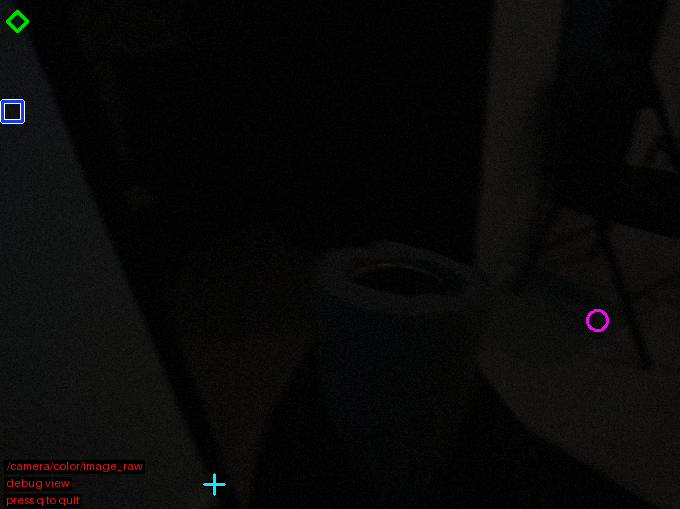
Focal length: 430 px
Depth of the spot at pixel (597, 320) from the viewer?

1142 mm

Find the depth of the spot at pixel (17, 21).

384 mm

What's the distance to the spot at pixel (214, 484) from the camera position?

726 mm

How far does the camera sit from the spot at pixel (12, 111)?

400 mm

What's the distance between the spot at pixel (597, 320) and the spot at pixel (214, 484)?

1024 mm

